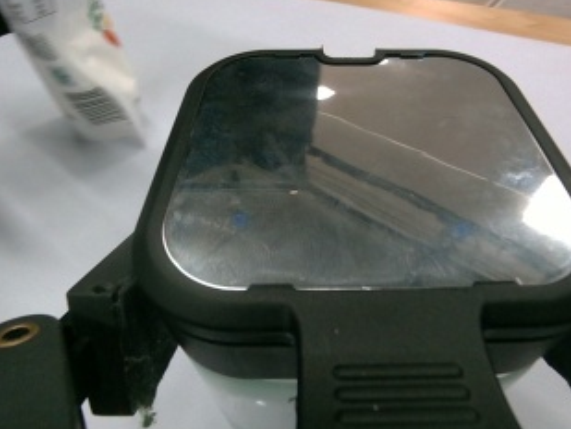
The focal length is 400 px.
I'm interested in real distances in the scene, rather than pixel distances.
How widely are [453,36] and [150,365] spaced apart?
1.062 ft

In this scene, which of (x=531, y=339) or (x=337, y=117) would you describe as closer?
(x=531, y=339)

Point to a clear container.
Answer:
[268,411]

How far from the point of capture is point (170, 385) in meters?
0.17

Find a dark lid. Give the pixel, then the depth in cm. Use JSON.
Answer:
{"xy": [370, 185], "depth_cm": 7.4}

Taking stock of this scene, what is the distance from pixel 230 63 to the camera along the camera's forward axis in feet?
0.33

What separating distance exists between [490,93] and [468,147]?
0.78 inches

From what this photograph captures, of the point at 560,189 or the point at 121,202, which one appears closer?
the point at 560,189

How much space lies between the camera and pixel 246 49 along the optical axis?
0.34 meters

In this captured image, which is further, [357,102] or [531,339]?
[357,102]

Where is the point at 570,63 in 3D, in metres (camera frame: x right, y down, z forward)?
(0.196, -0.104, 0.259)

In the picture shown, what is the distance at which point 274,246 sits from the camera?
6.7cm

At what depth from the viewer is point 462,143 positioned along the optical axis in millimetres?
79

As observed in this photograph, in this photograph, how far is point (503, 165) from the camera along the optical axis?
0.07 meters

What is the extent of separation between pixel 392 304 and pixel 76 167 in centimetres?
26.4

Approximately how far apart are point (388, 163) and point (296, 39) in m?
0.29

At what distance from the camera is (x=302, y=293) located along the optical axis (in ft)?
0.20

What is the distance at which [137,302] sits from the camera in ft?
0.23

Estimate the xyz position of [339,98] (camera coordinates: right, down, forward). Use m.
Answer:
(0.012, -0.026, 0.090)
